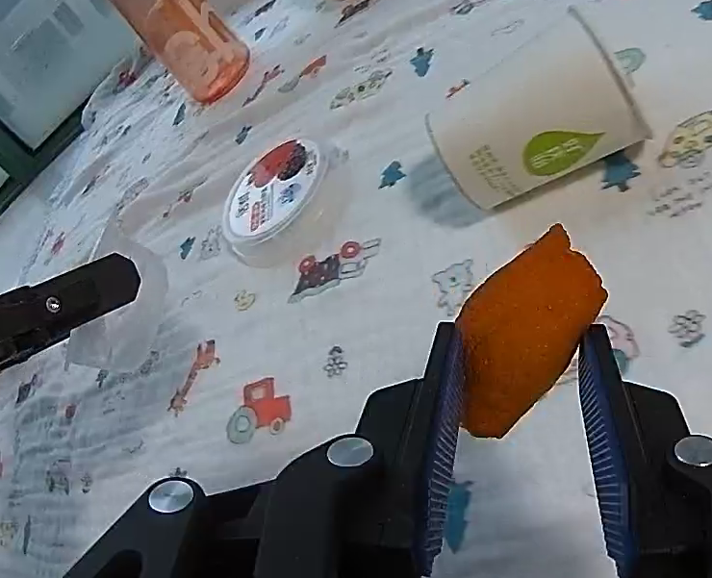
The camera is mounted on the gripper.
the spot at pixel x=191, y=556 range from camera ... 74 mm
lens-to-spot at pixel x=443, y=184 distance ... 304 mm
the spot at pixel x=111, y=109 distance to camera ... 749 mm
